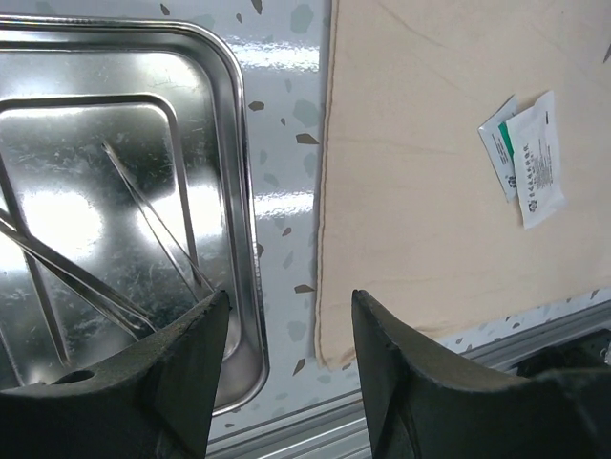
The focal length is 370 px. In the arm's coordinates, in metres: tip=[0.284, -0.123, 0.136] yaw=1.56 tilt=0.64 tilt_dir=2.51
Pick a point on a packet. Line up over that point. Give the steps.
Packet: pixel (529, 134)
Going straight down, the gripper lands at: (224, 213)
Gap right in the picture ≈ 0.283 m
Gap up in the picture ≈ 0.047 m
Picture right, in the arm's axes = (cos(yaw), sin(yaw)) = (cos(1.56), sin(1.56)) = (0.011, 1.000)
Picture up, in the arm's axes = (-sin(yaw), cos(yaw)) = (-1.000, 0.011)
Move = gap right · picture right + gap up · picture up = 0.283 · (0.011, 1.000) + 0.047 · (-1.000, 0.011) = (-0.044, 0.284) m
Goal = tip + move = (0.284, -0.123) + (-0.044, 0.284) = (0.240, 0.161) m
Length of the move = √((-0.044)² + 0.284²) = 0.287 m
Already lined up (within 0.02 m)? 0.287 ≥ 0.02, so no
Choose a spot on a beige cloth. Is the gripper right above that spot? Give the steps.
Beige cloth: pixel (421, 229)
Going straight down, the gripper lands at: (224, 213)
Gap right in the picture ≈ 0.173 m
Gap up in the picture ≈ -0.035 m
Picture right, in the arm's axes = (cos(yaw), sin(yaw)) = (cos(1.56), sin(1.56)) = (0.011, 1.000)
Picture up, in the arm's axes = (-sin(yaw), cos(yaw)) = (-1.000, 0.011)
Move = gap right · picture right + gap up · picture up = 0.173 · (0.011, 1.000) + (-0.035) · (-1.000, 0.011) = (0.037, 0.173) m
Goal = tip + move = (0.284, -0.123) + (0.037, 0.173) = (0.321, 0.050) m
Length of the move = √(0.037² + 0.173²) = 0.177 m
Lined up (within 0.02 m)? 0.177 ≥ 0.02, so no
